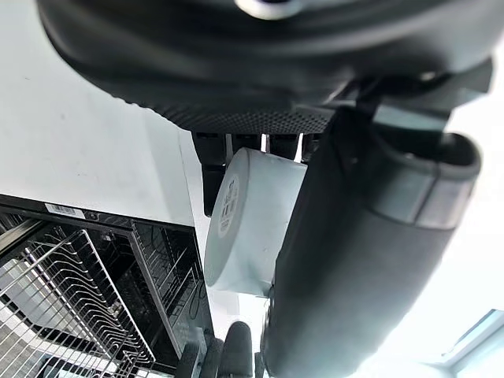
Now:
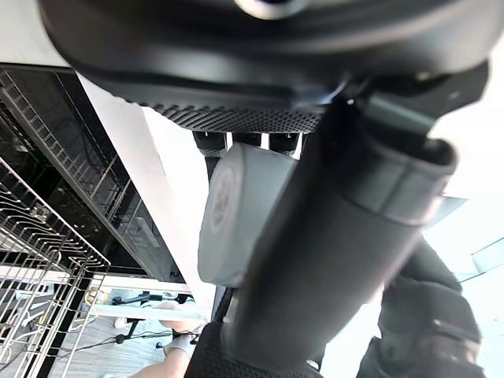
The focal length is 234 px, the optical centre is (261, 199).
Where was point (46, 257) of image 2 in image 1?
[104, 348]
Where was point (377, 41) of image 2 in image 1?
on the gripper
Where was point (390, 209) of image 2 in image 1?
moved
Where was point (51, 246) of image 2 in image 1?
[112, 338]
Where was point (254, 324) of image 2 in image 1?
on the gripper
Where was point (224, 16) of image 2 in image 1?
on the gripper
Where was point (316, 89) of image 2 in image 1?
on the gripper
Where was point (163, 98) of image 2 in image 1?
on the gripper
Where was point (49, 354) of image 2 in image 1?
out of view
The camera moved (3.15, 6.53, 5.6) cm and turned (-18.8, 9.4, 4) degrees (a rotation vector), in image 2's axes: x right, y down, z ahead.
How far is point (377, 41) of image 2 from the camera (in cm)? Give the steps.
Same point in image 1: it moves with the camera, so can't triangulate
Depth by eye ≈ 3.8 cm
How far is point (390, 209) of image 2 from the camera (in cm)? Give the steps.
Same point in image 1: it moved, so can't triangulate
Depth by eye ≈ 4.2 cm
